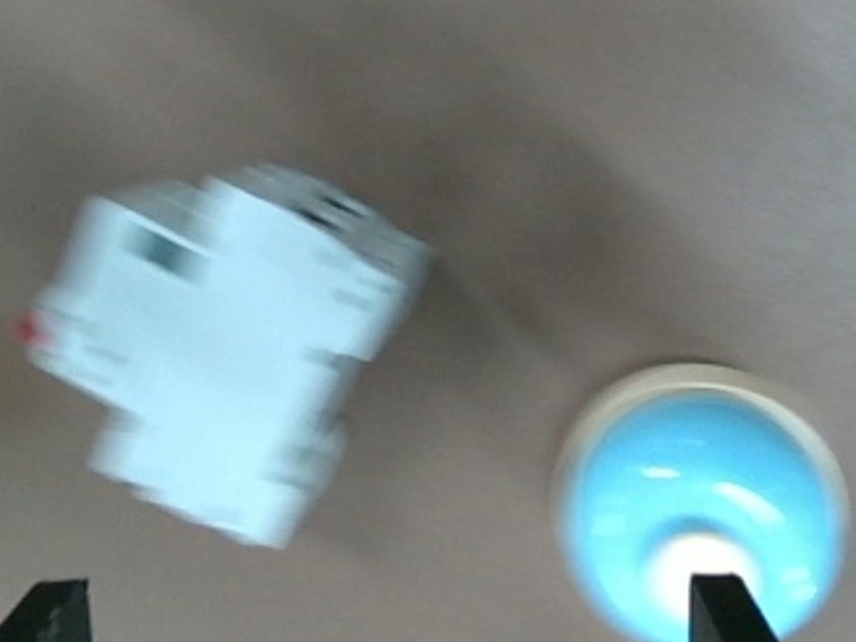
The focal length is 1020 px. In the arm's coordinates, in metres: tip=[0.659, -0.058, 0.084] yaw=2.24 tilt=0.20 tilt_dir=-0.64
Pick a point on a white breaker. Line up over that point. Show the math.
White breaker: at (215, 310)
Going straight down, the gripper lands at: (478, 406)
Offset right in the picture ~ -0.053 m
Offset up in the picture ~ 0.032 m
Picture right, in the arm's axes = (cos(yaw), sin(yaw)) = (cos(2.24), sin(2.24)) = (-0.620, 0.784)
Picture up, in the arm's axes = (-sin(yaw), cos(yaw)) = (-0.784, -0.620)
Move = offset right * picture right + offset up * picture up = -0.053 * (-0.620, 0.784) + 0.032 * (-0.784, -0.620) = (0.008, -0.061) m
Goal = tip + move = (0.659, -0.058) + (0.008, -0.061) = (0.667, -0.119) m
Distance to move = sqrt(0.008**2 + (-0.061)**2) = 0.062 m
Already lined up (within 0.02 m)? 0.062 >= 0.02, so no
